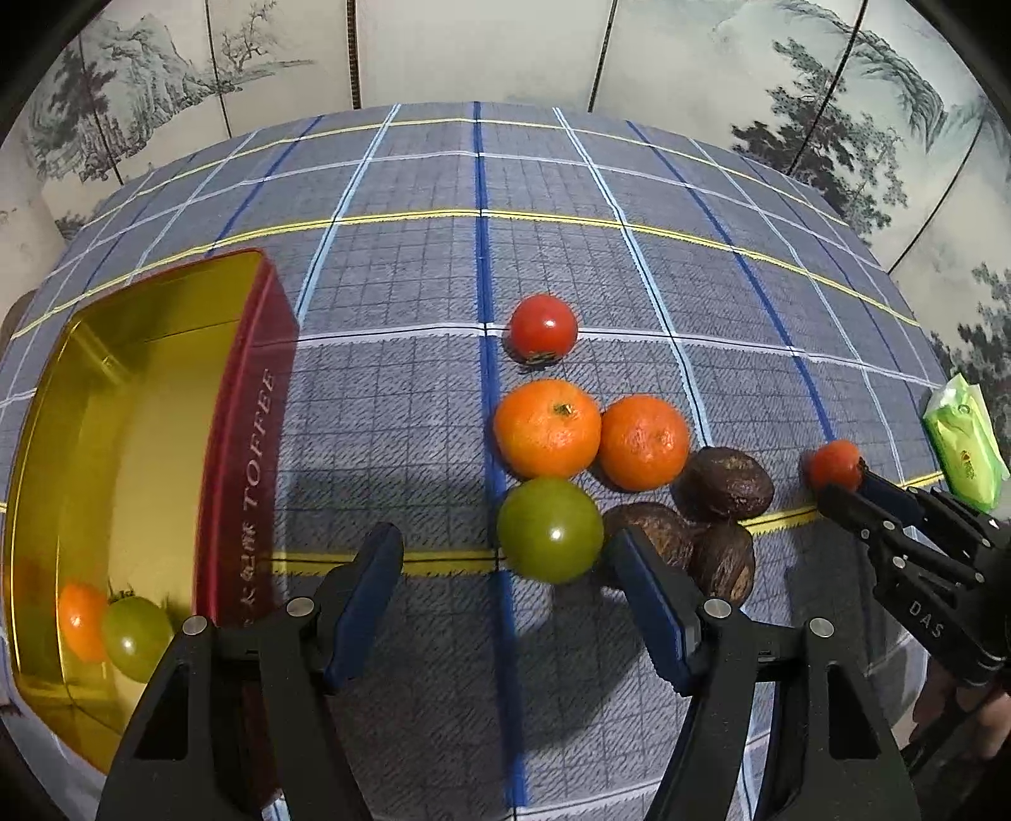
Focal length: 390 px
1. is the green tomato at pixel (549, 523) too wide for a gripper opening of 5 centimetres?
no
2. Picture-wise, does getting the red tomato at pixel (542, 329) to the green tomato at pixel (549, 523) require moving it down or up?
down
3. Is the red tomato at pixel (542, 329) more than 1.5 centimetres wide from edge to edge?
yes
